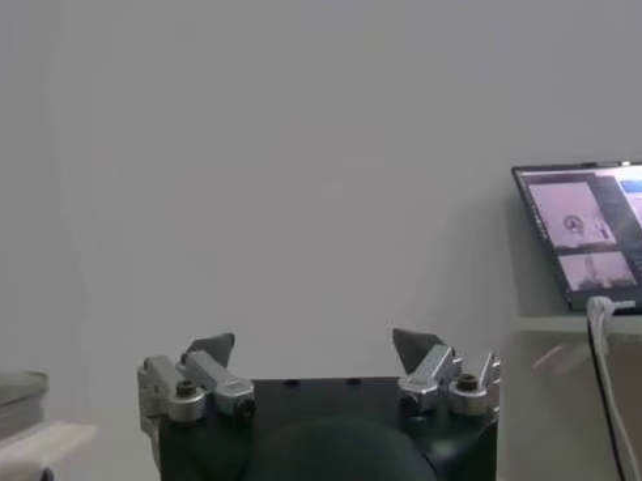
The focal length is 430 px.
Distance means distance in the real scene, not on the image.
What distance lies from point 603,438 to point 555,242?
0.317 m

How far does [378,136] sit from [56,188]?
1.676ft

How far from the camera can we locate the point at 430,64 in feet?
2.498

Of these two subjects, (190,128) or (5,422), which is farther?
(190,128)

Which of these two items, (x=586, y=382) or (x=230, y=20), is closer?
(x=586, y=382)

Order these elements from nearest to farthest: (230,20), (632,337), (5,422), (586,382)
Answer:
(5,422)
(632,337)
(586,382)
(230,20)

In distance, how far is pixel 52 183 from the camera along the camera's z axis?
63.0 centimetres

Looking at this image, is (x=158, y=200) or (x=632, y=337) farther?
(x=158, y=200)

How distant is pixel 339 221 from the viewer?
69.2 cm

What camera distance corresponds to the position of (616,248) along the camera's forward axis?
2.265 feet

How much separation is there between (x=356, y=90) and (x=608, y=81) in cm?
49.0

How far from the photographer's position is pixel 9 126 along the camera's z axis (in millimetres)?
631

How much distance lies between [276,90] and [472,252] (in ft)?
1.373

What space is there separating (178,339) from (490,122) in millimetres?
634

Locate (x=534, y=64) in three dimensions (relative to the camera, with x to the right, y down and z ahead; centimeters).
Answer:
(38.7, -32.0, 80.0)

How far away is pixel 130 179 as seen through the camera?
648mm

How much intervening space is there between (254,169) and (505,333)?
48.4 centimetres

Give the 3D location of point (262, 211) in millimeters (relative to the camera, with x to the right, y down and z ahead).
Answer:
(-93, -46, 674)

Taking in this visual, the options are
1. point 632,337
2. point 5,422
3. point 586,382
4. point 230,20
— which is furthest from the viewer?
point 230,20

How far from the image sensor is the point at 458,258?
0.717 meters

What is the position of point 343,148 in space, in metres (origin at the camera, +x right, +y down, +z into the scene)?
(0.036, -0.151, 0.711)

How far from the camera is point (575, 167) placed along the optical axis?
75.3 centimetres

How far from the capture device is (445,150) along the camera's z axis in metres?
0.743
